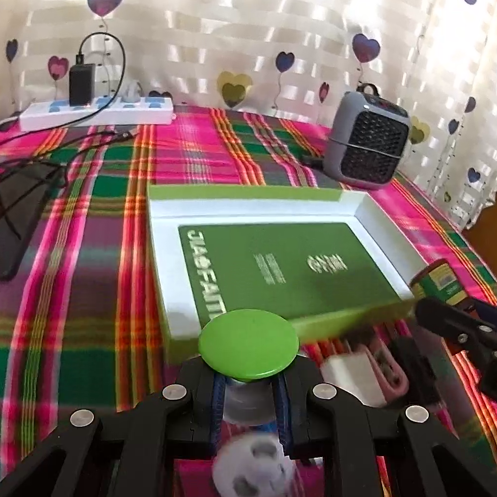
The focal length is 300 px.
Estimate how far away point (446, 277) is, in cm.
15.6
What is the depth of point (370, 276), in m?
0.270
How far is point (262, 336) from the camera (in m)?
0.097
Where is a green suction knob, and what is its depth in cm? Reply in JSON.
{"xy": [246, 345], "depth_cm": 9.3}
